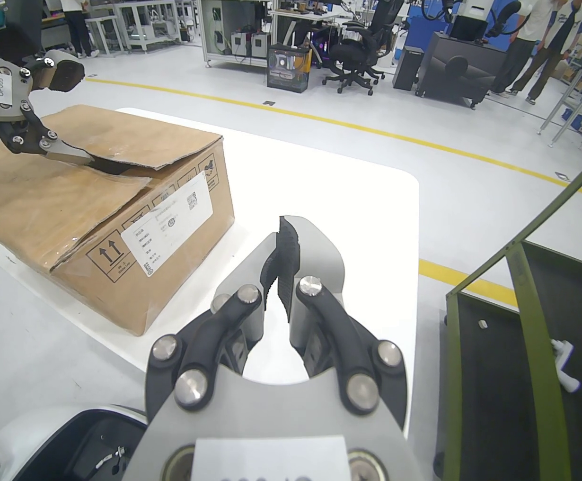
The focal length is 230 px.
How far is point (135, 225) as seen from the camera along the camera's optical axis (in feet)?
0.709

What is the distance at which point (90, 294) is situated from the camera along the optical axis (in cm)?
19.4

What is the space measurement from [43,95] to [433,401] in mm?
4453

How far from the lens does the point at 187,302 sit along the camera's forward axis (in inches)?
12.44

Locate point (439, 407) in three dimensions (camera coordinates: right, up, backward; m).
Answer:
(0.520, -0.586, -0.780)

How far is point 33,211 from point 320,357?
0.936 ft

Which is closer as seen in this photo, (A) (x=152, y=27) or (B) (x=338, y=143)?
(B) (x=338, y=143)

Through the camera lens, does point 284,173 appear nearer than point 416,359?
Yes

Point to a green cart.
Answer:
[532, 301]

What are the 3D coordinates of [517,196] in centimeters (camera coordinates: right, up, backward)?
(180.7, 34.8, -176.4)

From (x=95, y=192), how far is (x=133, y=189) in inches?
1.44

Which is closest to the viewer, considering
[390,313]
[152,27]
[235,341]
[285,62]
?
[235,341]

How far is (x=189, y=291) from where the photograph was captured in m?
0.328

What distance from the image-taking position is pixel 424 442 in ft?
2.329

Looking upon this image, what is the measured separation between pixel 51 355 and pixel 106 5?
5631mm

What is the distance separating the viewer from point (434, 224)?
4.728 feet

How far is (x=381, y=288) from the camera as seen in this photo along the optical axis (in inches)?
14.04

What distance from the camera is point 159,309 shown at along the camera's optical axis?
0.296 m
